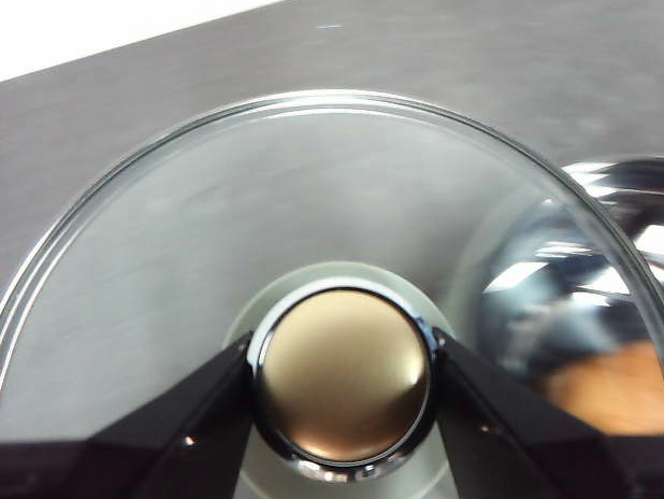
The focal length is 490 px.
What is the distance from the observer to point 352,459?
8.6 centimetres

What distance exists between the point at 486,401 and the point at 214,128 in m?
0.184

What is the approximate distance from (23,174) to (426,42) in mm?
426

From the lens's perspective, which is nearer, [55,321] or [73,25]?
[55,321]

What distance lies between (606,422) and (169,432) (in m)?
0.261

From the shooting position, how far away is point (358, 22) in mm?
542

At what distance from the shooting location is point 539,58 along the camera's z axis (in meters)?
0.508

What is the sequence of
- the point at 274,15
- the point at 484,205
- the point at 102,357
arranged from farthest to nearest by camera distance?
the point at 274,15 > the point at 484,205 > the point at 102,357

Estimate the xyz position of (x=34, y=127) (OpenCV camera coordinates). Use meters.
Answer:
(-0.296, -0.122, 0.494)

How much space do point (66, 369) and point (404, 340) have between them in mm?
382

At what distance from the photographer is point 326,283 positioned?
0.318ft

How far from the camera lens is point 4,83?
1.699ft

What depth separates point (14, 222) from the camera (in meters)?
0.450

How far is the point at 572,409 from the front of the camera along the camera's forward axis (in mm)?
265

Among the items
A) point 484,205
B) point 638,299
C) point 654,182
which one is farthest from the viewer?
point 484,205

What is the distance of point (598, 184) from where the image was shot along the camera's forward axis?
0.325m

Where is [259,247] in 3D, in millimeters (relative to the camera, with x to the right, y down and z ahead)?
(-64, -1, 432)

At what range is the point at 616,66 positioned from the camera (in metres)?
0.500

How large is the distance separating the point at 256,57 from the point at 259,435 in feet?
1.666

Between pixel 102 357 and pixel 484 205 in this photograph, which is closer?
pixel 102 357

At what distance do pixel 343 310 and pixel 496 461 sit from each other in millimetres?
46

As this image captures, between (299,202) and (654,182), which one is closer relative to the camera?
(654,182)

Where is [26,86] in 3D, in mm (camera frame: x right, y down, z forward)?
(-318, -170, 516)
